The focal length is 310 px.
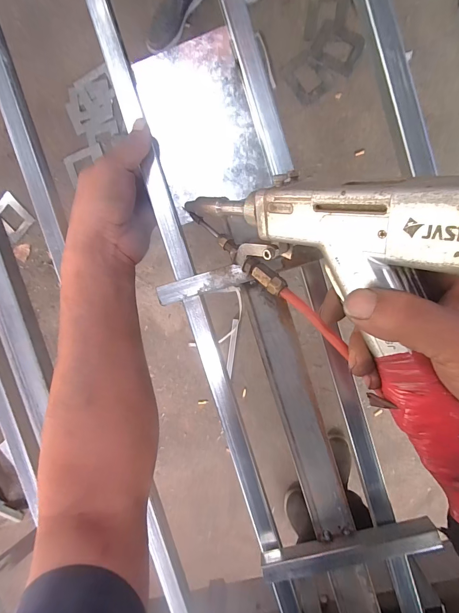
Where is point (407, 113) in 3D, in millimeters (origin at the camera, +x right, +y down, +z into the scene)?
(157, -170, 282)

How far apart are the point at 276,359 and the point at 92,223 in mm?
207

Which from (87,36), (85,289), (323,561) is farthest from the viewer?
(87,36)

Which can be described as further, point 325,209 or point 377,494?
point 377,494

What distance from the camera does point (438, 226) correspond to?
0.455 ft

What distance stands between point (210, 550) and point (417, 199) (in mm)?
1480

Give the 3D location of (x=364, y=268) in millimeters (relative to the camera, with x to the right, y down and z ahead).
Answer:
(75, -21, 174)

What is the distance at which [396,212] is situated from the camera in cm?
14.9

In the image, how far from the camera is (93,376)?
0.840ft

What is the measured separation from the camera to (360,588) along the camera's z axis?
12.06 inches

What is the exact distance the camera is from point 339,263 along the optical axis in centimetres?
18.3

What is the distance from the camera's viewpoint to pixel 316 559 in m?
0.30

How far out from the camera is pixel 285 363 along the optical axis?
30.1 centimetres

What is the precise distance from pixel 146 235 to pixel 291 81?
1.10m

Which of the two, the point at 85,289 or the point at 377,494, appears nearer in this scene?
the point at 85,289

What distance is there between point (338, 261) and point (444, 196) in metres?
0.06

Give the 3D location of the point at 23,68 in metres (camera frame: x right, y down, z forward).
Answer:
(-0.844, -0.968, 1.282)

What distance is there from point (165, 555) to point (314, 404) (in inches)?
9.39

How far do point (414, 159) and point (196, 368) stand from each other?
99.8cm

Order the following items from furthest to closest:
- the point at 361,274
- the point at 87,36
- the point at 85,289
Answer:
the point at 87,36 > the point at 85,289 > the point at 361,274

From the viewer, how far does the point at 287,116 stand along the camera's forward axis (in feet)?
3.61

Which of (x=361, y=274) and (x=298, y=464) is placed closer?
(x=361, y=274)

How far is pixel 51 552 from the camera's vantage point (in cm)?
22.4
